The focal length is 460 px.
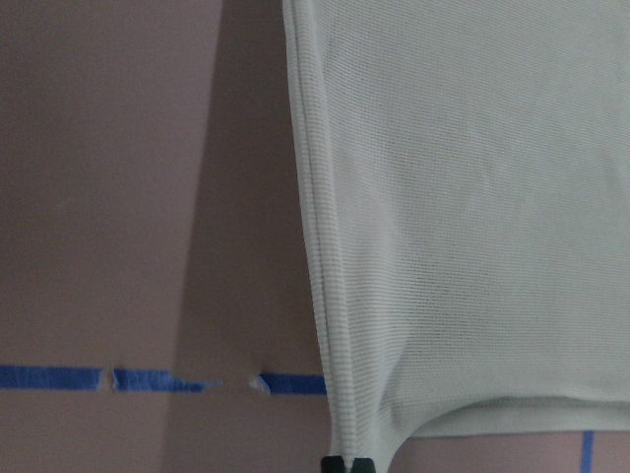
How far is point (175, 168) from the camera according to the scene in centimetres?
21.4

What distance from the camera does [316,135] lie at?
0.593 ft

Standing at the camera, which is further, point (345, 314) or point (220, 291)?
point (220, 291)

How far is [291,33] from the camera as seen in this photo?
0.19 metres

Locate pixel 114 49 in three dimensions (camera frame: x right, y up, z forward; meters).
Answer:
(-0.091, 0.086, 0.207)

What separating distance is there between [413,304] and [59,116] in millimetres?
189

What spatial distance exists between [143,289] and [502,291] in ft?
0.65

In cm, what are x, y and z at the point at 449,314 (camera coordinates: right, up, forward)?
(7.4, -4.2, 25.2)

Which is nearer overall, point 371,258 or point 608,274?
point 371,258

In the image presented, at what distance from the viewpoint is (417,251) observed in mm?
248

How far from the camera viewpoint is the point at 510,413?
26.7 centimetres

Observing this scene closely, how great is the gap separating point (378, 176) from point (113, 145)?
12.9cm

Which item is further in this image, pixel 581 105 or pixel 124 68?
pixel 581 105

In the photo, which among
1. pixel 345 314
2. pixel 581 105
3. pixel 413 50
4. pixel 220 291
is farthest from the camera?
pixel 581 105

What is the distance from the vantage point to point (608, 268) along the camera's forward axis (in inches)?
11.91

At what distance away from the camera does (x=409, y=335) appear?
23.6 cm

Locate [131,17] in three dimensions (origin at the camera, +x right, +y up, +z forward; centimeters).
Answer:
(-8.5, 10.2, 21.1)

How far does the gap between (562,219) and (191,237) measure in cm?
22.7

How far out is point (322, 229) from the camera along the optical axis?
0.17 meters

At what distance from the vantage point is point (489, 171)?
0.27m

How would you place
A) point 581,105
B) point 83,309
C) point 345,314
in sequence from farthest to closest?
point 581,105
point 83,309
point 345,314

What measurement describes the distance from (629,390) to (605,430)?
3.1 centimetres
